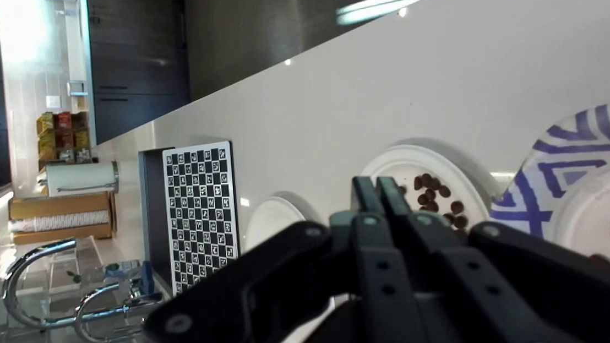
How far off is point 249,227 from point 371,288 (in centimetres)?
49.3

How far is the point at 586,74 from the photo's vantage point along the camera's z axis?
0.214m

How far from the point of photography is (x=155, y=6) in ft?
9.603

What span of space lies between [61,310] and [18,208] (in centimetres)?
103.0

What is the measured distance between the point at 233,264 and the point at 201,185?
0.636 meters

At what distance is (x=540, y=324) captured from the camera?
7.6 centimetres

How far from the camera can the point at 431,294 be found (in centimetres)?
10.1

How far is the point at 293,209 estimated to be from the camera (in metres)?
0.471

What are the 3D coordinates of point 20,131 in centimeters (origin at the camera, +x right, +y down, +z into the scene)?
(-221.6, -31.0, 311.2)

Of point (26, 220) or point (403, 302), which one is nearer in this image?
point (403, 302)

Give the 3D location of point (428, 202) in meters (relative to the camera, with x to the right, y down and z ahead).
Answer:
(0.093, 0.024, 0.306)

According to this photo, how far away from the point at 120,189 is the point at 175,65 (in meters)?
1.365

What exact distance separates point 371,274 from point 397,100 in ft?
0.847

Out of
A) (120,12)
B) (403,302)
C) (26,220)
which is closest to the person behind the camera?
(403,302)

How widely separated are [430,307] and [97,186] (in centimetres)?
210.7

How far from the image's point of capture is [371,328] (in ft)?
0.248

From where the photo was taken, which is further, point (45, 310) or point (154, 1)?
point (154, 1)

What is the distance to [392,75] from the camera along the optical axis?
336 millimetres

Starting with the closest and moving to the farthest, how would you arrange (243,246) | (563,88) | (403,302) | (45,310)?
(403,302) → (563,88) → (243,246) → (45,310)

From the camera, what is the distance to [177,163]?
786mm

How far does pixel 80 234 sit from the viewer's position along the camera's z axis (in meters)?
2.047

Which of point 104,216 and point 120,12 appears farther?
point 120,12

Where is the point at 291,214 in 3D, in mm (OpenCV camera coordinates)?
(-16, 51, 482)
